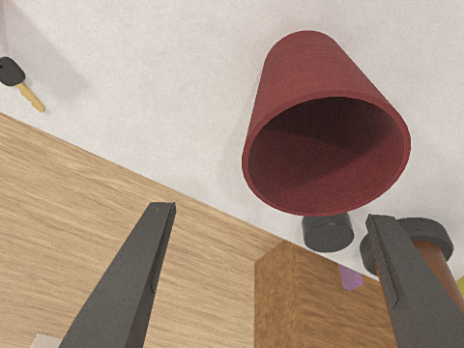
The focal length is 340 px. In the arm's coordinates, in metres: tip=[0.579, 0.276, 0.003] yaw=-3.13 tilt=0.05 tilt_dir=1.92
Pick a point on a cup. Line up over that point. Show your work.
Cup: pixel (322, 133)
Going straight down, the gripper lands at: (266, 100)
Gap right in the picture ≈ 0.041 m
Gap up in the picture ≈ -0.043 m
Picture right, in the arm's axes = (cos(yaw), sin(yaw)) = (cos(-3.13), sin(-3.13)) = (-1.000, -0.012)
Picture up, in the arm's axes = (-sin(yaw), cos(yaw)) = (0.012, -1.000)
Move = gap right × picture right + gap up × picture up = 0.041 × (-1.000, -0.012) + (-0.043) × (0.012, -1.000) = (-0.042, 0.043) m
Target = tip + move = (0.579, 0.276) + (-0.042, 0.043) = (0.537, 0.319) m
Length of the move = √((-0.042)² + 0.043²) = 0.060 m
Lined up before the move (within 0.02 m)? 0.060 ≥ 0.02, so no
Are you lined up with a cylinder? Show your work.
Cylinder: pixel (328, 232)
Going straight down, the gripper lands at: (266, 100)
Gap right in the picture ≈ 0.074 m
Gap up in the picture ≈ -0.167 m
Picture right, in the arm's axes = (cos(yaw), sin(yaw)) = (cos(-3.13), sin(-3.13)) = (-1.000, -0.012)
Picture up, in the arm's axes = (-sin(yaw), cos(yaw)) = (0.012, -1.000)
Move = gap right × picture right + gap up × picture up = 0.074 × (-1.000, -0.012) + (-0.167) × (0.012, -1.000) = (-0.076, 0.166) m
Target = tip + move = (0.579, 0.276) + (-0.076, 0.166) = (0.503, 0.442) m
Length of the move = √((-0.076)² + 0.166²) = 0.183 m
Lined up (within 0.02 m)? 0.183 ≥ 0.02, so no
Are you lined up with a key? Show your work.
Key: pixel (14, 78)
Going straight down, the gripper lands at: (266, 100)
Gap right in the picture ≈ -0.174 m
Gap up in the picture ≈ -0.033 m, ignoring height (the point only appears above the landing spot because of the viewpoint)
Picture right, in the arm's axes = (cos(yaw), sin(yaw)) = (cos(-3.13), sin(-3.13)) = (-1.000, -0.012)
Picture up, in the arm's axes = (-sin(yaw), cos(yaw)) = (0.012, -1.000)
Move = gap right × picture right + gap up × picture up = -0.174 × (-1.000, -0.012) + (-0.033) × (0.012, -1.000) = (0.174, 0.035) m
Target = tip + move = (0.579, 0.276) + (0.174, 0.035) = (0.753, 0.311) m
Length of the move = √(0.174² + 0.035²) = 0.177 m
Lined up (within 0.02 m)? 0.177 ≥ 0.02, so no
